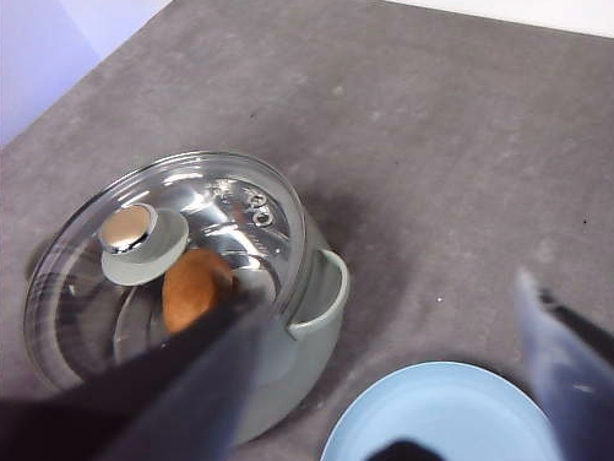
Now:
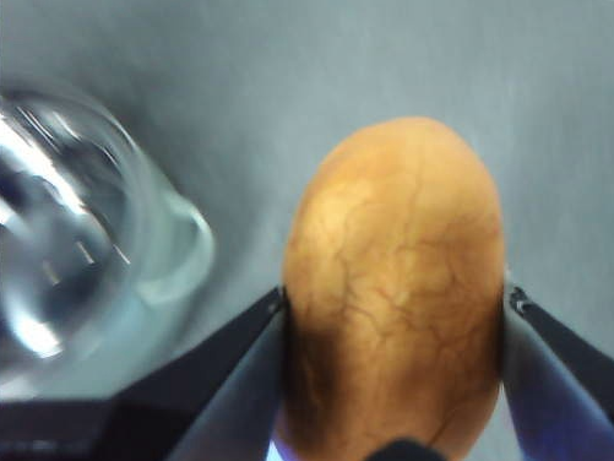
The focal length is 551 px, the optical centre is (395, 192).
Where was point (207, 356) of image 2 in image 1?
on the gripper
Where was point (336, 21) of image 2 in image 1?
[483, 119]
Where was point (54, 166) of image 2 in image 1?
[239, 227]
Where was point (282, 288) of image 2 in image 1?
on the gripper
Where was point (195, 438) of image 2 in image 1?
on the gripper
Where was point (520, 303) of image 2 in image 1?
on the gripper
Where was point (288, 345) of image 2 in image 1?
on the gripper
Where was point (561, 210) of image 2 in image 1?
out of view
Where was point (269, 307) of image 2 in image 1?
on the gripper
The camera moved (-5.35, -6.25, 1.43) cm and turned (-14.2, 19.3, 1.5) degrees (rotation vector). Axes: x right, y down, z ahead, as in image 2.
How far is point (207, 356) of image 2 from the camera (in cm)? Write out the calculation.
In image 1: it moves with the camera, so can't triangulate
Depth ≈ 9.2 cm
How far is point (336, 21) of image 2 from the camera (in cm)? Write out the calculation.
In image 1: (483, 119)
Lens distortion: small
Corrected for the turn = (483, 119) rotated by (14.2, -19.3, -1.5) degrees = (290, -30)
Parallax in y = -30 − 21 = -51 px
Pixels from centre = -30 − 192 = -222 px
Depth = (focal length × move down − pixels from centre × move ahead) / parallax = (551 × (-6.25) − (-222) × 1.43) / (-51) = (-3443.75 − (-317.46)) / (-51) = -3126.29 / (-51) = 61.3 cm
